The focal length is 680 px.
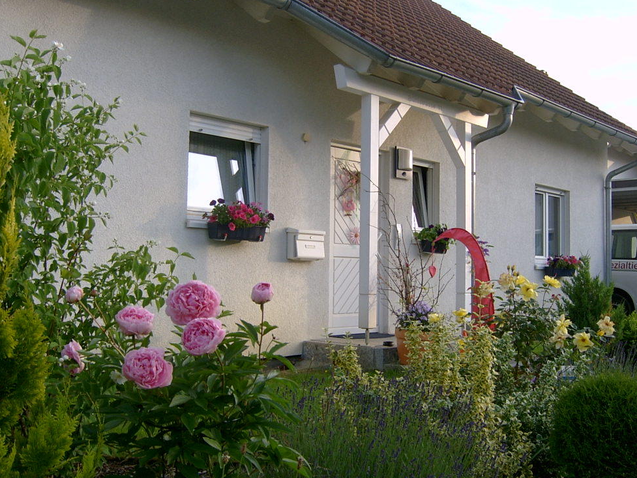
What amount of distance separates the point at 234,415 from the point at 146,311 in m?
0.49

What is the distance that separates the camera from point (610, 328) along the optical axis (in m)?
5.20

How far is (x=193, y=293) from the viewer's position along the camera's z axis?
90.2 inches

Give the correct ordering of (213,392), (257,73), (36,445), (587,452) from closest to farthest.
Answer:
(36,445) < (213,392) < (587,452) < (257,73)

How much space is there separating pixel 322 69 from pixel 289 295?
260 centimetres

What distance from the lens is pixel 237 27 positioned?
7.01 metres

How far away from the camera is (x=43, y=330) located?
1.88m

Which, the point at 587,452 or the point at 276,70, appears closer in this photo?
the point at 587,452

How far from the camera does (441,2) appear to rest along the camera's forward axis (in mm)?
14456

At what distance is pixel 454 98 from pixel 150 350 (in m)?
6.64

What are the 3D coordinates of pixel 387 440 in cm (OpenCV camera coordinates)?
(32, 93, 316)

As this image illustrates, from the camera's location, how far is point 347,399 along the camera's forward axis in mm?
3655

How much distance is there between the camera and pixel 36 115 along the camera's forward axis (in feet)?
9.31

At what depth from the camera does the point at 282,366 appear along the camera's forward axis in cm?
708

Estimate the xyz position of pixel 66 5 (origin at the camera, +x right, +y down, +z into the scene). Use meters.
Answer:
(-2.12, -1.97, 5.75)

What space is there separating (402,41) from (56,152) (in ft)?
18.1

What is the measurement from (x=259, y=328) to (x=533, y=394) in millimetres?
2567

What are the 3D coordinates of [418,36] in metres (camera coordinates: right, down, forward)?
(1.30, -2.65, 8.93)

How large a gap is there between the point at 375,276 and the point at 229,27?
2937 mm

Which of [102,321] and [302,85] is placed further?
[302,85]

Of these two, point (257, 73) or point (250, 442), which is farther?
point (257, 73)

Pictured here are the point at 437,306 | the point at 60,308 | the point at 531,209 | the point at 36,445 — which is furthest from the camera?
the point at 531,209

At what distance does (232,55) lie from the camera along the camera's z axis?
696cm
